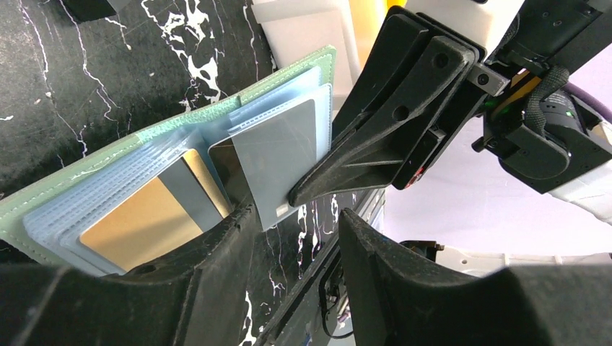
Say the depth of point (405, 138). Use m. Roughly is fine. 0.20 m.
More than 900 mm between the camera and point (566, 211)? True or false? False.
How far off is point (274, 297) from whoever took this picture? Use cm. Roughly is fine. 32 cm.
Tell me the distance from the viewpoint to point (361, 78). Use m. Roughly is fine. 0.19 m.
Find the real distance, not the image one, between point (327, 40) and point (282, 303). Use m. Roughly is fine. 0.27 m.
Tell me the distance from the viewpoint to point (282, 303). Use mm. 337 mm.
